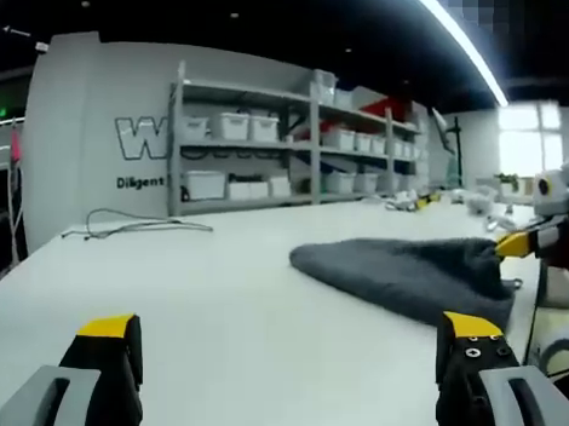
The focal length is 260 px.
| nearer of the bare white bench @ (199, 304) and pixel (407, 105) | The bare white bench @ (199, 304). |
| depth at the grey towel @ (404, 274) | 32.0 centimetres. |
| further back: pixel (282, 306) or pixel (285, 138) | Pixel (285, 138). |
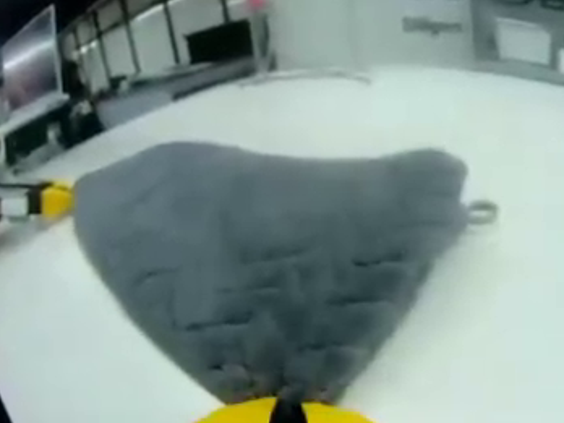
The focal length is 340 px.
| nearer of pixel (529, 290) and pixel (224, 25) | Pixel (529, 290). |
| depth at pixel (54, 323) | 17.7 centimetres. |
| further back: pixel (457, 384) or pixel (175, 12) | Pixel (175, 12). |
